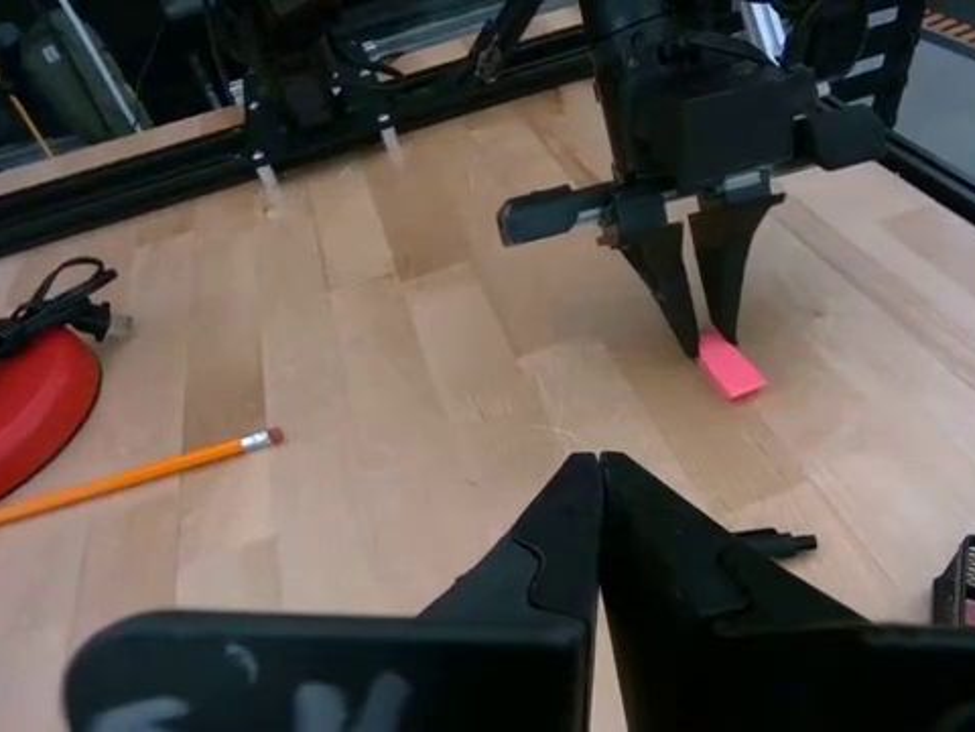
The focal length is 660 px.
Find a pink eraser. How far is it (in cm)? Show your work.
Pixel: (730, 367)
Edge pixels: (699, 339), (752, 393)
Span in pixels = sqrt((752 - 699)^2 + (393 - 339)^2) = 76 px
Real span: about 4.1 cm
Distance from the camera = focal length * real span / span in pixels = 660 * 4.1 / 76 = 35.6 cm
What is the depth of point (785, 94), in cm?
25.8
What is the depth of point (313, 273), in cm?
45.4
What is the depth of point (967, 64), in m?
2.086
